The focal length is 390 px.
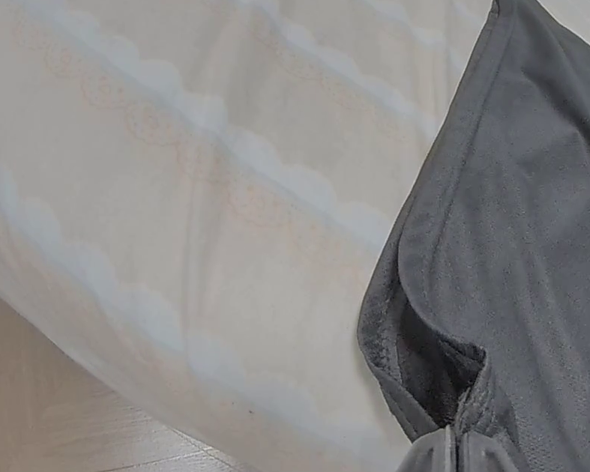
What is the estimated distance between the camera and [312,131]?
0.176 metres

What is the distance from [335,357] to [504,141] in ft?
0.499

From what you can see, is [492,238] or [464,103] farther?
[464,103]

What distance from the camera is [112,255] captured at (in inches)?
5.76

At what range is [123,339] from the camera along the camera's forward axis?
15.1cm

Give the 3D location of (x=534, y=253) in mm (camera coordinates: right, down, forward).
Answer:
(113, 9, 162)

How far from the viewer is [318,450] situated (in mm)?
135

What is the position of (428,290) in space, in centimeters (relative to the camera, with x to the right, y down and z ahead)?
(5.0, 2.1, 14.4)

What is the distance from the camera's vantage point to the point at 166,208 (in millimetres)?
151

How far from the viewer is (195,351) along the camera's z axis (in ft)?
0.459

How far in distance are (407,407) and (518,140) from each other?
16.8 centimetres

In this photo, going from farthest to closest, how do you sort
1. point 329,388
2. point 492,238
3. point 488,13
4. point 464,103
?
point 488,13, point 464,103, point 492,238, point 329,388

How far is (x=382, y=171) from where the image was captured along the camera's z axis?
173 mm

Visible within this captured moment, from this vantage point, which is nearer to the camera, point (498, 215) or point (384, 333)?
point (384, 333)

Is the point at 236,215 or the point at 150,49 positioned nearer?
the point at 236,215

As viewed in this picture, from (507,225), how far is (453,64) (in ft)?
0.395

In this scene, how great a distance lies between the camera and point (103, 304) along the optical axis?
14.7cm

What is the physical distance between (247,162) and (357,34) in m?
0.114

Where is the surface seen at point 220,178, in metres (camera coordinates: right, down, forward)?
(-0.029, -0.022, 0.158)

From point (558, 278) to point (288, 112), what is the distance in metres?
0.154

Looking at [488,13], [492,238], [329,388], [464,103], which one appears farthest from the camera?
[488,13]

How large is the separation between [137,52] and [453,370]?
19.1 centimetres

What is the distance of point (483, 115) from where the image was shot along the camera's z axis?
20.0 centimetres
